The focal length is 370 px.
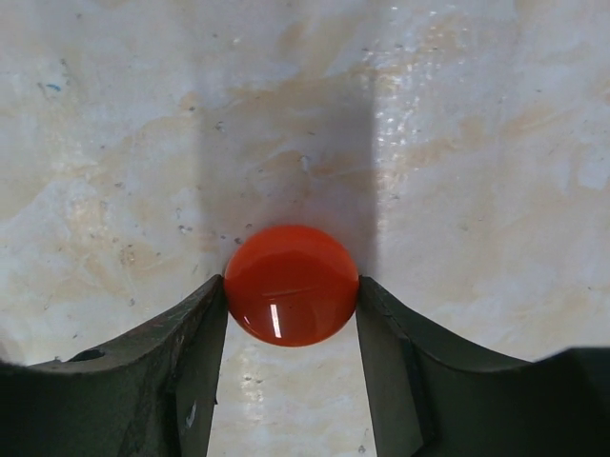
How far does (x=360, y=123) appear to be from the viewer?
12.4cm

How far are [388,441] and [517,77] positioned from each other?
0.380ft

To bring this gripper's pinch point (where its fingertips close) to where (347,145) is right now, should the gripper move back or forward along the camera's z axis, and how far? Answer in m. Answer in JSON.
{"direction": "back", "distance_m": 0.022}

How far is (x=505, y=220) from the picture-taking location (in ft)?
0.46

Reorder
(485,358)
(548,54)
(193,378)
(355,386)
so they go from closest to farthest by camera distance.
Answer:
(485,358)
(193,378)
(548,54)
(355,386)

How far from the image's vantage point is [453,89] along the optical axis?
0.393 ft

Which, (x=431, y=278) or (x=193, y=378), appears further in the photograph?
(x=431, y=278)

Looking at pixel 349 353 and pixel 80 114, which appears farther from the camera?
pixel 349 353

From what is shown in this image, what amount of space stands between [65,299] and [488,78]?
0.18 meters

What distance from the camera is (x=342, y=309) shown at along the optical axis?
5.18 inches

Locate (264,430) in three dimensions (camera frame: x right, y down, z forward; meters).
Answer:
(-0.021, 0.104, 0.194)

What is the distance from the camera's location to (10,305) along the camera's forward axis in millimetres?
154

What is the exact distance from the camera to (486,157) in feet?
0.43

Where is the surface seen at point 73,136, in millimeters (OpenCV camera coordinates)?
(-77, -32, 124)

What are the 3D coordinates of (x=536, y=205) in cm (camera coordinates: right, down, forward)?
(8.7, -1.0, 13.9)

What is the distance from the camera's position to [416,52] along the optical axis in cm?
11.5

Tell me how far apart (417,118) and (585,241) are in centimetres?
8.8

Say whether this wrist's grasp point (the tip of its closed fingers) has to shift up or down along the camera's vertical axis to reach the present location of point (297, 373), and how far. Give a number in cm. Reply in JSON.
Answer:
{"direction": "down", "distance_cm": 4.7}

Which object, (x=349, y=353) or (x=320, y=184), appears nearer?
(x=320, y=184)

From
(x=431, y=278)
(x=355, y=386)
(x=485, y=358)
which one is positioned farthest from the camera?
(x=355, y=386)

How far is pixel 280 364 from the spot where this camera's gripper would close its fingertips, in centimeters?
4.8

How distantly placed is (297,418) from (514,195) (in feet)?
0.48

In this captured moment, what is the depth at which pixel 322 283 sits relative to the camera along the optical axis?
4.95 inches

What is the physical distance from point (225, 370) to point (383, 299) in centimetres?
9.5

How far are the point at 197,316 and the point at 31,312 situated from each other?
0.10m

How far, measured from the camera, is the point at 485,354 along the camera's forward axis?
0.07 meters

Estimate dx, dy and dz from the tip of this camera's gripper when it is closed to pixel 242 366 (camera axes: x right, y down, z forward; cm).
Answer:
(-2.5, 4.2, 2.3)
